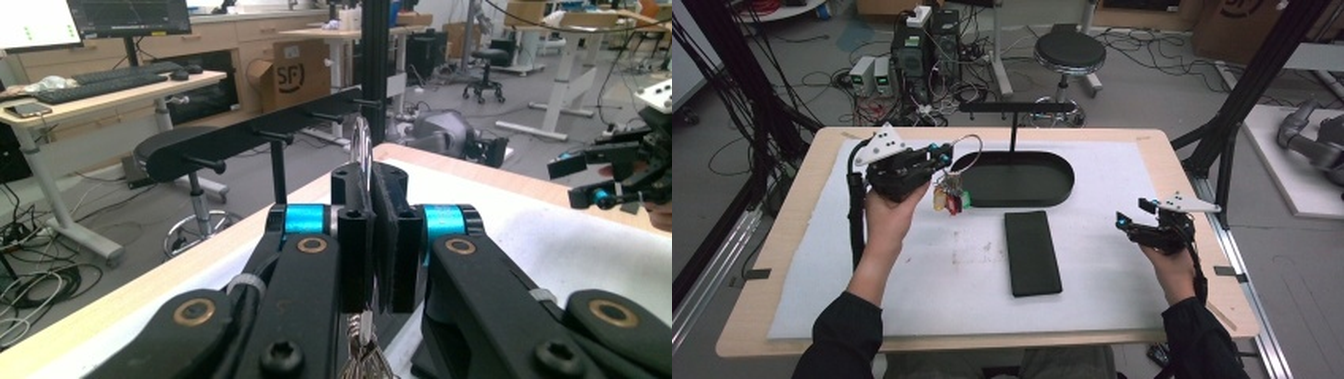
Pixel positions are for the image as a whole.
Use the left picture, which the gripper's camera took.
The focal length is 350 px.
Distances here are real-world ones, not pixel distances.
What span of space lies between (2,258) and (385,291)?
1725 mm

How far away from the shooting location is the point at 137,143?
1668 mm

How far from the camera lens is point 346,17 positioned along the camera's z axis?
2155 millimetres

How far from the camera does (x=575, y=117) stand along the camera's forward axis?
8.876 ft

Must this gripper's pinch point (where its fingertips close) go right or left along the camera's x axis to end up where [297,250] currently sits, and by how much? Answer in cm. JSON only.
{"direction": "left", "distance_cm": 1.8}

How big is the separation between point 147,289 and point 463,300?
422mm

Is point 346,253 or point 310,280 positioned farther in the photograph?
point 346,253

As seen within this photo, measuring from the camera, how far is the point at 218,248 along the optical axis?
46.1cm

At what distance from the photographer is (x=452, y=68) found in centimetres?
381.6

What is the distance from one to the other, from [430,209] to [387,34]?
53.40 inches

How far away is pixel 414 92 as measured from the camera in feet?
11.269

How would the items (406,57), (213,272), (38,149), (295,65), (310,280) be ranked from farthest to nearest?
1. (406,57)
2. (295,65)
3. (38,149)
4. (213,272)
5. (310,280)

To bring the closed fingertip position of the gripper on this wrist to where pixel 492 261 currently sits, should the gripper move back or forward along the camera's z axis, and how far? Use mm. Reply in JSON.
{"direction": "back", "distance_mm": 45}

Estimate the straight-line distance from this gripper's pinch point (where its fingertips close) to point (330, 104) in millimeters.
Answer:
254

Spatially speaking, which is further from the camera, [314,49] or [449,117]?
[314,49]

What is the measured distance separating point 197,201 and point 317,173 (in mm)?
924

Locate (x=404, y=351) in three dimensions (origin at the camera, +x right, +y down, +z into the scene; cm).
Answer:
(6.2, 14.6, 30.8)

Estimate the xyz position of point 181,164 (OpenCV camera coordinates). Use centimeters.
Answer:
(-10.6, -1.7, 23.5)

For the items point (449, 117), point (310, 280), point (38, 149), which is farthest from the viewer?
point (449, 117)

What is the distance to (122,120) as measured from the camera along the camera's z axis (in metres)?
1.599

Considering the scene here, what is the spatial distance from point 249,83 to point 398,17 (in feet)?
3.891

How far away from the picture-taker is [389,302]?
8.8 centimetres

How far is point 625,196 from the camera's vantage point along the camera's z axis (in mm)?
325

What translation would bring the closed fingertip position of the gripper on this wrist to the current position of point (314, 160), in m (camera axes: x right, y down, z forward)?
(-0.150, -0.195, 2.119)

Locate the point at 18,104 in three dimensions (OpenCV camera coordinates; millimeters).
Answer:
(-1016, -270, 1092)

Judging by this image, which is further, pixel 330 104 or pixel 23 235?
pixel 23 235

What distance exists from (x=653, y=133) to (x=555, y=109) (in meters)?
2.358
